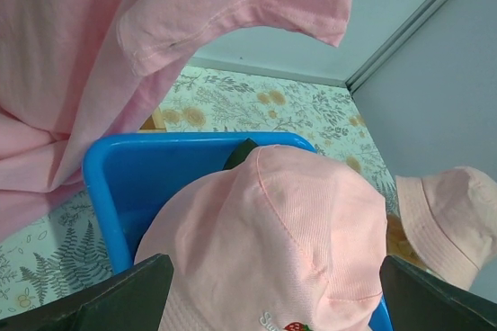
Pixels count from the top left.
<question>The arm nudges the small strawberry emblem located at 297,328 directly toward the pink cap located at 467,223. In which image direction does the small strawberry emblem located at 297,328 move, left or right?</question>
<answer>right</answer>
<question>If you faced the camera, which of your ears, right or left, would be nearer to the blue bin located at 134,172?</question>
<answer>right</answer>
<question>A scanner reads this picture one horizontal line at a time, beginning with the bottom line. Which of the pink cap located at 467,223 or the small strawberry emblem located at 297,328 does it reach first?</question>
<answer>the small strawberry emblem</answer>
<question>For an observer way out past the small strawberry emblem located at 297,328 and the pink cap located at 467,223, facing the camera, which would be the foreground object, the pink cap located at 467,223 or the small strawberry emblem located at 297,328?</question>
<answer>the pink cap</answer>
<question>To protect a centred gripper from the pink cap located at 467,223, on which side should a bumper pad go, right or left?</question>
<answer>right</answer>
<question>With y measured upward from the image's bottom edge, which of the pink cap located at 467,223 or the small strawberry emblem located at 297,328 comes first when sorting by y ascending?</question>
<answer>the small strawberry emblem</answer>
